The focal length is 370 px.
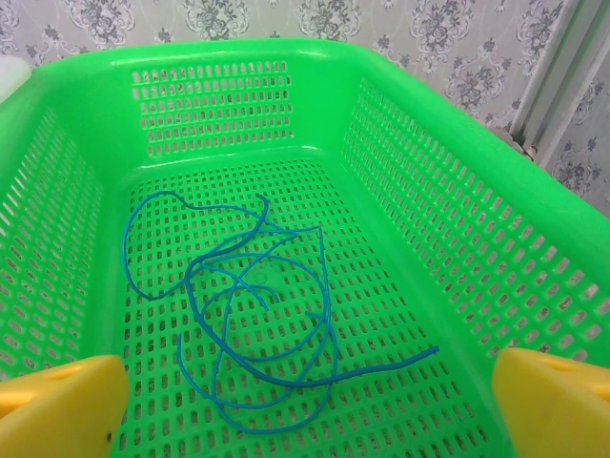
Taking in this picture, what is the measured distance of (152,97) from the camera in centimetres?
30.7

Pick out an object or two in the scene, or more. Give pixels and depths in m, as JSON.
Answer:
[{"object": "green plastic basket", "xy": [429, 191], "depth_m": 0.234}]

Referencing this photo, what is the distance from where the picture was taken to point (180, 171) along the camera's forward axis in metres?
0.331

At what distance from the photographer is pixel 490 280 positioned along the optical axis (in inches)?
7.50

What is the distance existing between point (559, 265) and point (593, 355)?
0.036 metres

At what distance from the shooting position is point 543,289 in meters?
0.162

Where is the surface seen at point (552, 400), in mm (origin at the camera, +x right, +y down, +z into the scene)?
(49, 34, 73)

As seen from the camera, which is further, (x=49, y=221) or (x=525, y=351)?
(x=49, y=221)

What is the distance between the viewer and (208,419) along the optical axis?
0.592ft

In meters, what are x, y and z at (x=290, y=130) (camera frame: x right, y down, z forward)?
(-0.015, -0.094, 0.353)

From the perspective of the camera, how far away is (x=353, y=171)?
0.326 metres

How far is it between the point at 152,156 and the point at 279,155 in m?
0.113

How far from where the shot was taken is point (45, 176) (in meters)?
0.215

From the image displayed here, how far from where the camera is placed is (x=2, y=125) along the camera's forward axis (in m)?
0.200

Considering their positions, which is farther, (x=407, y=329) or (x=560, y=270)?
(x=407, y=329)

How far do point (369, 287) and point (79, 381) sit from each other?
0.605ft

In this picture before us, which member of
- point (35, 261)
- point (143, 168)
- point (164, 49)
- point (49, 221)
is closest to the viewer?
point (35, 261)

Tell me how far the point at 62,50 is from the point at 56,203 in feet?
0.905
